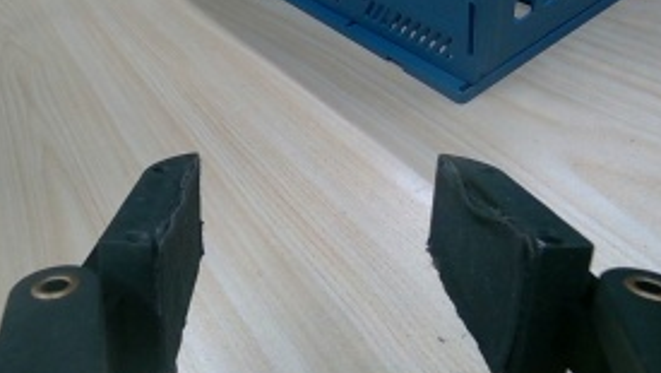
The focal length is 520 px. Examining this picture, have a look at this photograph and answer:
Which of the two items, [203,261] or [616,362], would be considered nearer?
[616,362]

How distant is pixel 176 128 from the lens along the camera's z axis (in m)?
0.261

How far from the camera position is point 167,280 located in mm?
75

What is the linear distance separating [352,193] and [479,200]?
0.129m

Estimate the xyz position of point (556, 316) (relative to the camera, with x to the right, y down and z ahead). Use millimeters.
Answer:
(31, 18, 76)

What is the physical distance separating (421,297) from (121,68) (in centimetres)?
23.2

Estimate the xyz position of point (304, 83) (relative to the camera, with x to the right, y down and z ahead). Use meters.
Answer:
(-0.014, -0.054, 0.268)

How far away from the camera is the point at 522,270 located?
0.245 feet

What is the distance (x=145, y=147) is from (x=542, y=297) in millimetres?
220

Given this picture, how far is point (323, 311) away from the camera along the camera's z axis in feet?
0.601

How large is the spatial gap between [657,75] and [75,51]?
327 mm

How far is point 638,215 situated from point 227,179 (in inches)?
6.14

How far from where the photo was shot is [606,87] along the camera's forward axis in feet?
0.757

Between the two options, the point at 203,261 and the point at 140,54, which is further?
the point at 140,54

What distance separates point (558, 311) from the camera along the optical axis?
76 millimetres

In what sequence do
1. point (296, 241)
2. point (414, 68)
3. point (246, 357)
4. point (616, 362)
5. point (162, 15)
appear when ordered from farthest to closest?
point (162, 15) → point (414, 68) → point (296, 241) → point (246, 357) → point (616, 362)

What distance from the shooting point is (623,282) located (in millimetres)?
72

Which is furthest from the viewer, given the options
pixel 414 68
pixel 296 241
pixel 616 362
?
pixel 414 68

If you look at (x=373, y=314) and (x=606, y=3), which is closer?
(x=373, y=314)

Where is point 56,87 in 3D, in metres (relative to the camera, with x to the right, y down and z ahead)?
(-0.172, -0.062, 0.307)

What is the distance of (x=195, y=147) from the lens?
0.249m

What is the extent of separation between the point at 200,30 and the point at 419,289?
0.224 meters

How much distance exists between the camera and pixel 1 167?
0.870 feet
